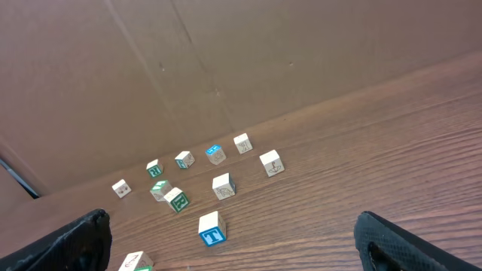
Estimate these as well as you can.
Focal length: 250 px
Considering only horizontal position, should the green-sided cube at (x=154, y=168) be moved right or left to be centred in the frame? right
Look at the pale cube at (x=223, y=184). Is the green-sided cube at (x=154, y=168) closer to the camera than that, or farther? farther
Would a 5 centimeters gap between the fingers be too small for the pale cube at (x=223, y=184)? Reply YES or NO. NO.
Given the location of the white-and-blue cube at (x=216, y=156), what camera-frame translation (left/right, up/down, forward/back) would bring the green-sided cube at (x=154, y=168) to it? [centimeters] right by 16.0 / up by 3.7 / back by 7.5
